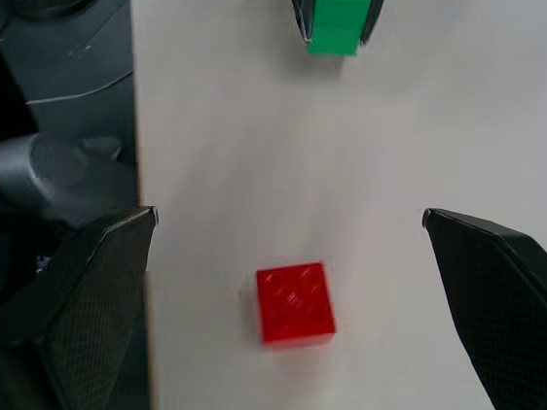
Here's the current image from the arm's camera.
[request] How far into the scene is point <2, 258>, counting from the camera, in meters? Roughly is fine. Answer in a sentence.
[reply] The camera sees point <2, 258> at a depth of 0.31 m.
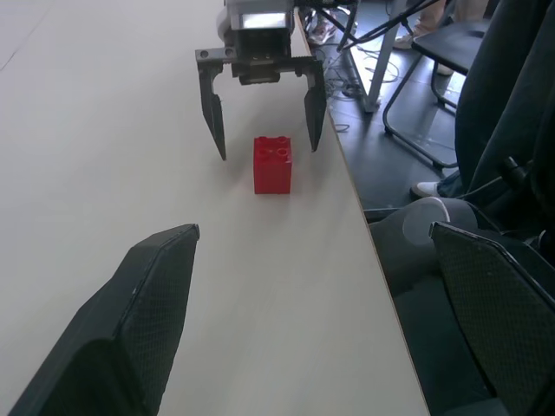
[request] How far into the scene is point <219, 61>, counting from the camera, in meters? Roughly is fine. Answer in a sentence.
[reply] The camera sees point <219, 61> at a depth of 0.26 m.
